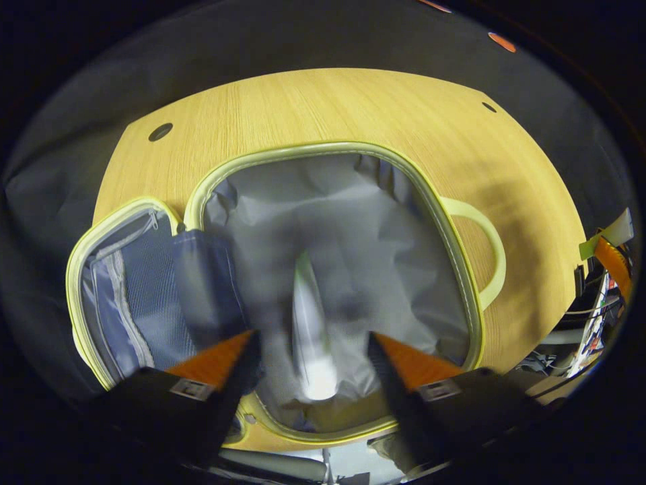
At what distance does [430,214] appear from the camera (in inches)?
7.47

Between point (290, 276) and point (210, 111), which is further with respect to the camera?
point (210, 111)

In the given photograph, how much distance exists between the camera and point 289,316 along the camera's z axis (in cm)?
20.1

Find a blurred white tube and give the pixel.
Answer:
[312, 337]

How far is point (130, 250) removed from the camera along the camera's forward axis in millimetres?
187

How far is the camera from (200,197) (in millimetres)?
168

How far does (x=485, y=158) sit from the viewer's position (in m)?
0.299

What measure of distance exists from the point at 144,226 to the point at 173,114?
12.88 inches

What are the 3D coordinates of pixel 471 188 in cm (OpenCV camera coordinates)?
(23.8, -9.9, 27.6)

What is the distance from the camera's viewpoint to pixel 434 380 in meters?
0.072

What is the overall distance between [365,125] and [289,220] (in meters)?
0.222

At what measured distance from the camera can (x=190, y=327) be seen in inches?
5.35

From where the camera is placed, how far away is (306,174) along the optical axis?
214 mm

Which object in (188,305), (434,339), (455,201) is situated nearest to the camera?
(188,305)

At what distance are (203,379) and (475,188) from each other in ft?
1.337

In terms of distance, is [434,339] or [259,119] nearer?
[434,339]

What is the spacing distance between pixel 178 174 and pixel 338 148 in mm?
236

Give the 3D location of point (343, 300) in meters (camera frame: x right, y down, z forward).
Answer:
(0.022, 0.068, 0.214)

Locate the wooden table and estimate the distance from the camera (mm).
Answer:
(301, 108), 298 mm
